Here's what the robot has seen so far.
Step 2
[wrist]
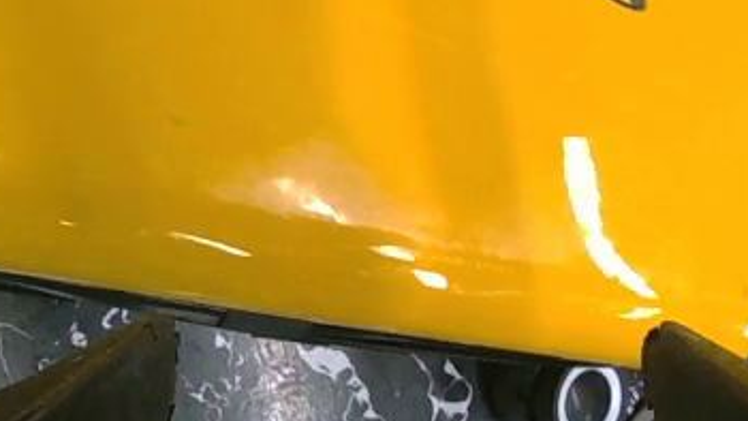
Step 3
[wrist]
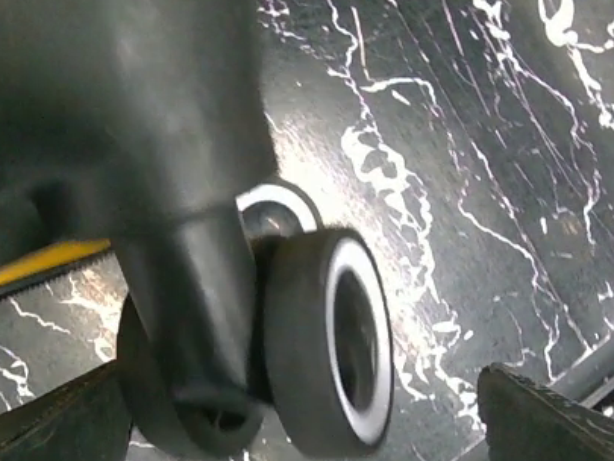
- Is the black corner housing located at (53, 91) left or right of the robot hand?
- Left.
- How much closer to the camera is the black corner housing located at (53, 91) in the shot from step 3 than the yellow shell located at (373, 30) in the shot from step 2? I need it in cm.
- 10.7 cm.
